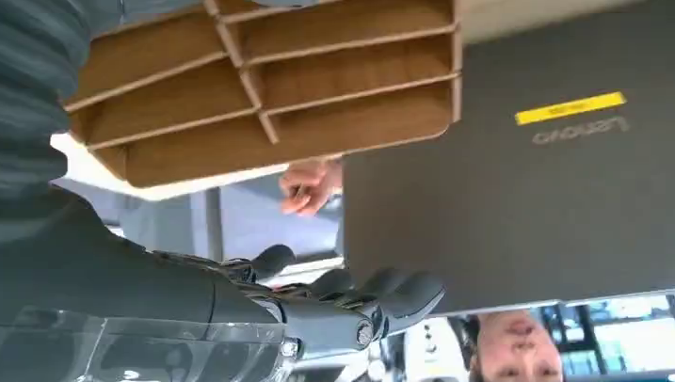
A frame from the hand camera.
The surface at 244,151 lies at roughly 23.4 cm from the camera.
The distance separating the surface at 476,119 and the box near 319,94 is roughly 16.6 cm.
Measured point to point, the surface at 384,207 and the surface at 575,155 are 13.6 cm apart.
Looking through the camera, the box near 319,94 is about 20.2 cm away.
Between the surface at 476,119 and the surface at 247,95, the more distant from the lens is the surface at 476,119.
